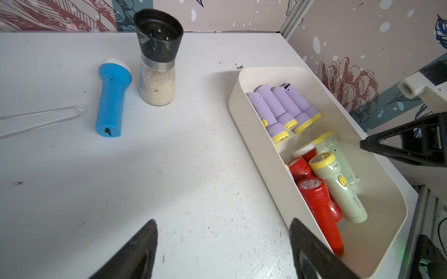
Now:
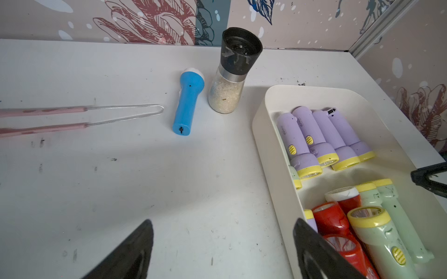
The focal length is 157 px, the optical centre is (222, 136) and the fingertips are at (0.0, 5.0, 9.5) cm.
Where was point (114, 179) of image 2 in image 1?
[22, 206]
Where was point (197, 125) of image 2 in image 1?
[129, 123]
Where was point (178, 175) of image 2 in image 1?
[114, 181]
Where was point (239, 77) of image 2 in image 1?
[166, 64]
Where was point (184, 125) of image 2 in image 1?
[110, 126]
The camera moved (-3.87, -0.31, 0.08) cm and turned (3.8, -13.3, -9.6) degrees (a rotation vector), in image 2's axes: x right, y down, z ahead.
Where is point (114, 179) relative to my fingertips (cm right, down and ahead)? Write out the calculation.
In image 1: (22, 206)
Lens distortion: small
Without the rotation = (22, 206) rotated by (-3.8, 13.3, 9.6) degrees = (87, 177)
Shift in x = 87 - 114 = -27 px
Pixels from centre = 87 - 222 = -135 px
Depth = (focal length × move right - pixels from centre × move ahead) / shift = (157 × (-3.87) - (-135) × 0.08) / (-27) = (-607.59 - (-10.8)) / (-27) = -596.79 / (-27) = 22.1 cm
Right of the camera ≈ -15.2 cm
Down from the camera ≈ 5.6 cm
From the fingertips = (right, down, depth) - fingertips = (-15.2, 5.6, 22.1) - (0.0, 5.0, 9.5) = (-15.2, 0.6, 12.6) cm
Would closing now pinch that exact spot? no
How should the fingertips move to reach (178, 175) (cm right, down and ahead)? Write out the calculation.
In image 1: (114, 181)
Lens distortion: small
Without the rotation = (114, 181) rotated by (-3.8, 13.3, 9.6) degrees = (154, 172)
Shift in x = 154 - 178 = -24 px
Pixels from centre = 154 - 222 = -68 px
Depth = (focal length × move right - pixels from centre × move ahead) / shift = (157 × (-3.87) - (-68) × 0.08) / (-24) = (-607.59 - (-5.44)) / (-24) = -602.15 / (-24) = 25.1 cm
Right of the camera ≈ -7.0 cm
Down from the camera ≈ 5.8 cm
From the fingertips = (right, down, depth) - fingertips = (-7.0, 5.8, 25.1) - (0.0, 5.0, 9.5) = (-7.0, 0.8, 15.6) cm
Would closing now pinch that exact spot? no
